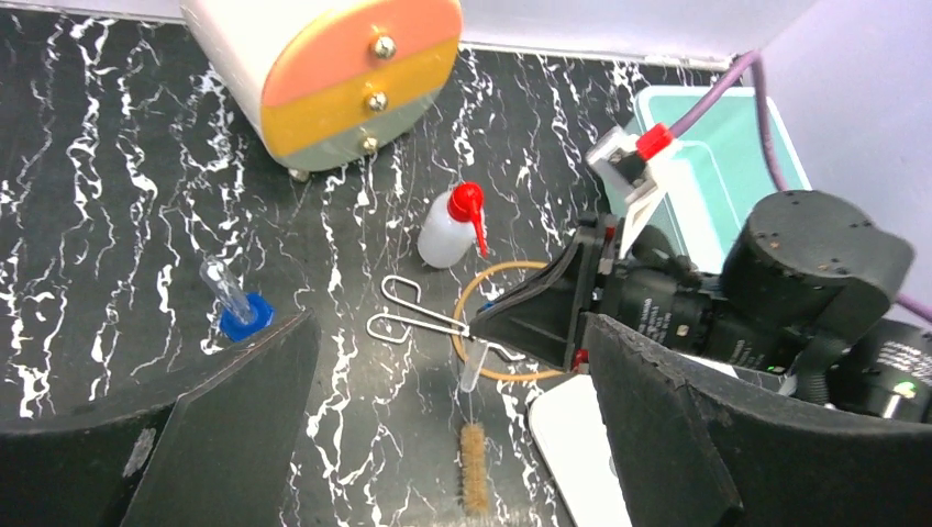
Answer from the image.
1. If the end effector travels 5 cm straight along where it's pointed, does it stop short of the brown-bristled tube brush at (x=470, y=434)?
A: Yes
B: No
A
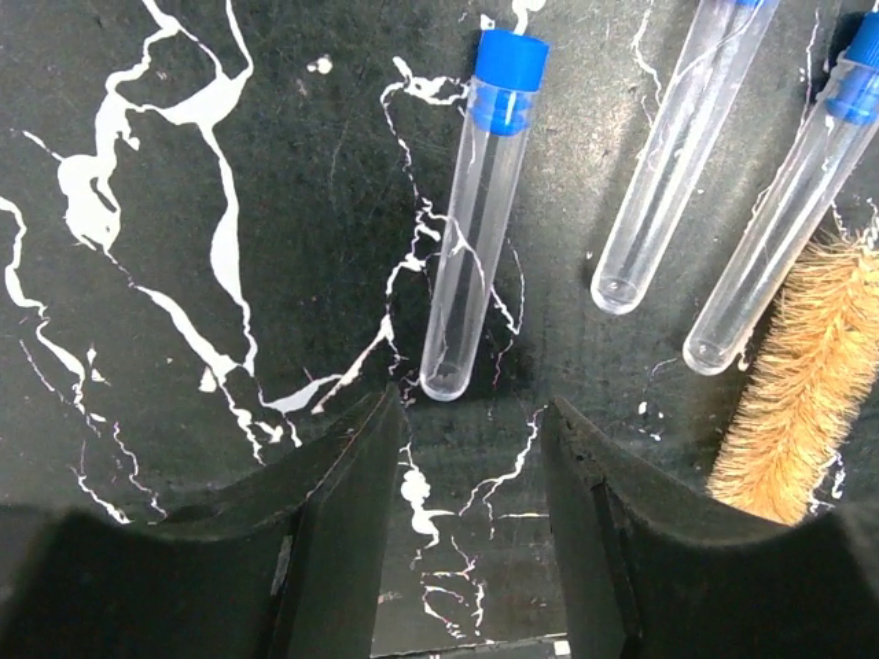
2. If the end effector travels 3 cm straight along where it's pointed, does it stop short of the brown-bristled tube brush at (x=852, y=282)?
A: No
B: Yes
A
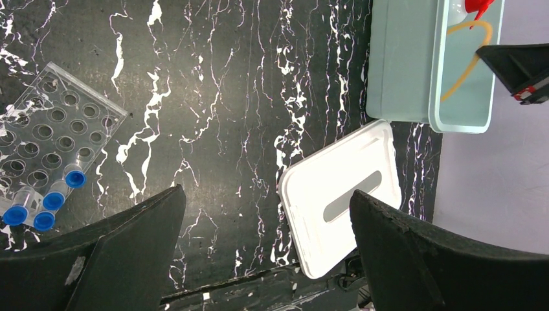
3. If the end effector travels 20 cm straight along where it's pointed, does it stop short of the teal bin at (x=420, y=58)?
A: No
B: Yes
B
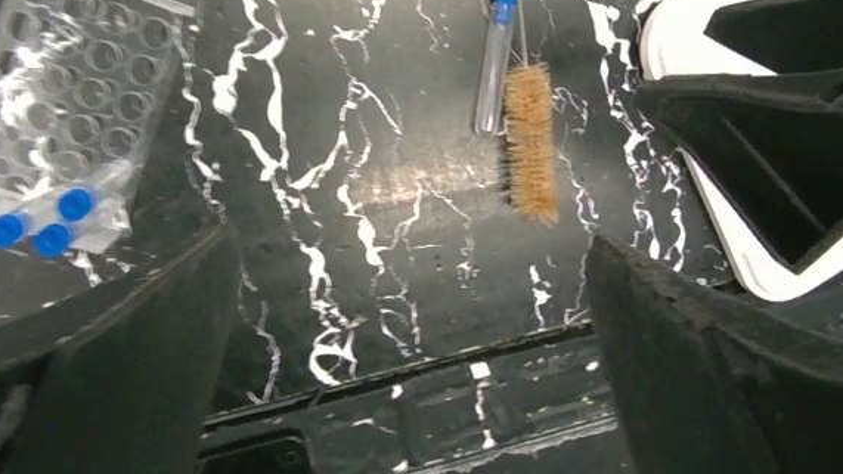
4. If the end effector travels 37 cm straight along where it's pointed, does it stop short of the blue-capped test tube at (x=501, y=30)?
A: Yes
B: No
B
